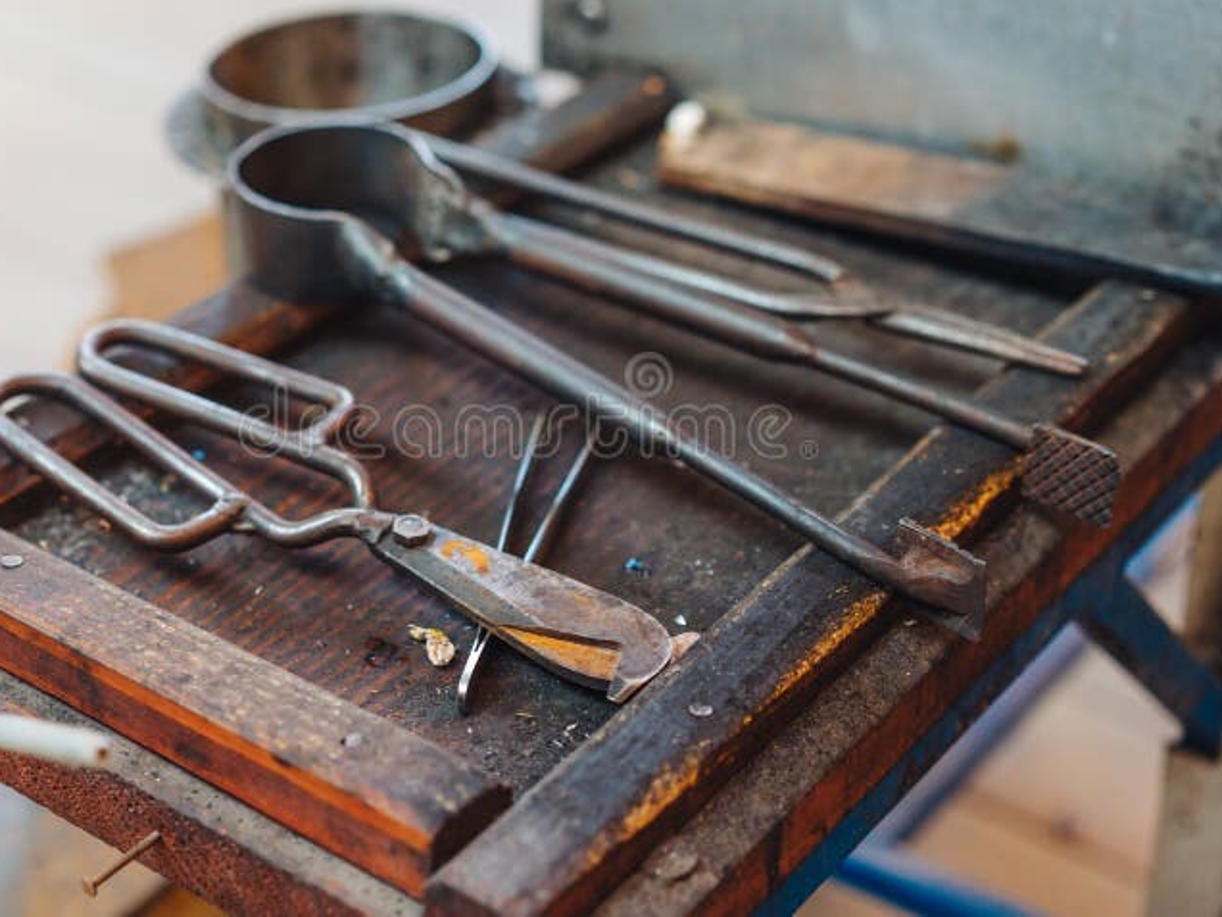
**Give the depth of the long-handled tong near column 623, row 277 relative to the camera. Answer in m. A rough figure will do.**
1.10 m

